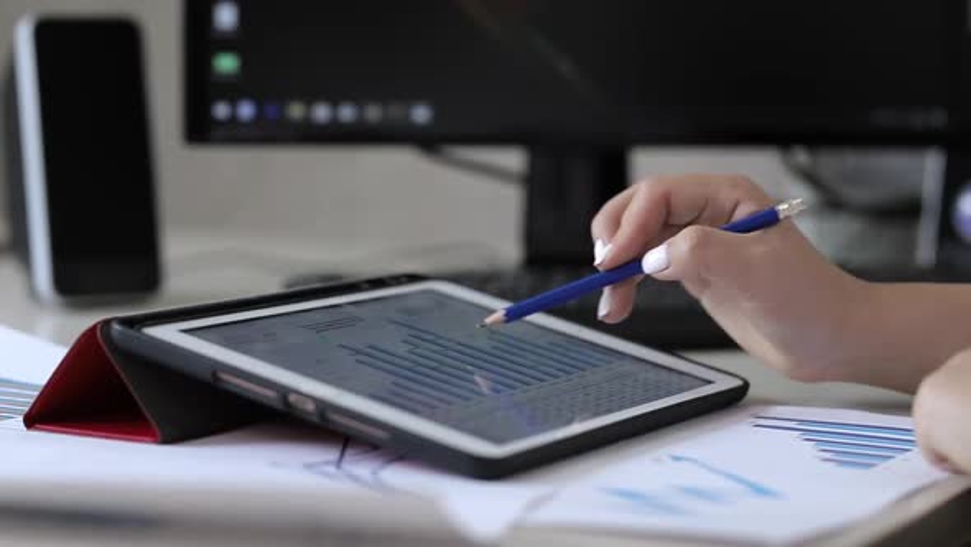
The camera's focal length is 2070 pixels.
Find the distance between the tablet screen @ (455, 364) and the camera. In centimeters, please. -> About 89.6 centimeters
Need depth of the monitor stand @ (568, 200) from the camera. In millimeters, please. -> About 1393 millimeters
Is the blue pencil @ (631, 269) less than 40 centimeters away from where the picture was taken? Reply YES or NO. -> NO
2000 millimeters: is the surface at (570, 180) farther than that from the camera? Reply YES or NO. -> NO
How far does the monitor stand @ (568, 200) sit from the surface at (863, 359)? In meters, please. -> About 0.463 meters
